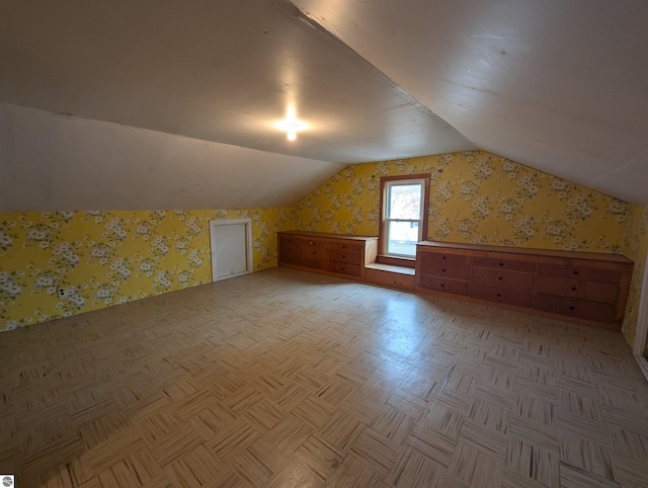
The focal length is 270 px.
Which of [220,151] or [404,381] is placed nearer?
[404,381]

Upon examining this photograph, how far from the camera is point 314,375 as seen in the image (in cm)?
219

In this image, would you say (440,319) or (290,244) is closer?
(440,319)

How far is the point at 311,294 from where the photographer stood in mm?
4129

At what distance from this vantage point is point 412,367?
7.49ft

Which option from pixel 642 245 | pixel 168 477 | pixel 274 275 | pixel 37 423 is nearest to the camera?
pixel 168 477

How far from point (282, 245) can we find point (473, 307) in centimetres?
377

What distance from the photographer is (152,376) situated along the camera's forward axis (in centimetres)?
221

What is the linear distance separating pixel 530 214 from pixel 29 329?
20.3 ft

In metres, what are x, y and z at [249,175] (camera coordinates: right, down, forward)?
(-1.16, -1.06, 4.23)

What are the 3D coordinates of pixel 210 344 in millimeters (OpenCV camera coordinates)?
(-1127, 997, 2689)

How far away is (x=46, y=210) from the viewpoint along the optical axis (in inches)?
122

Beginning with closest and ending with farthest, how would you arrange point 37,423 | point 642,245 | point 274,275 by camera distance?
point 37,423 < point 642,245 < point 274,275

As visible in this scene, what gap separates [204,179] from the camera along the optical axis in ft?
12.5

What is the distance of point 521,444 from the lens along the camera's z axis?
5.13 ft

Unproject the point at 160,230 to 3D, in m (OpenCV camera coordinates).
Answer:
(-2.48, -0.21, 4.12)

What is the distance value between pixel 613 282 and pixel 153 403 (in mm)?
4397

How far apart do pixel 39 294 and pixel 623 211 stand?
22.3ft

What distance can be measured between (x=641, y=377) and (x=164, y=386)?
3.72 meters

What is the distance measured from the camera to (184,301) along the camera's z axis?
388 centimetres

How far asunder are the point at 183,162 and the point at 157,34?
7.73 feet

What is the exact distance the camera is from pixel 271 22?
1.10 m

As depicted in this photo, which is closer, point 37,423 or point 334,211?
point 37,423
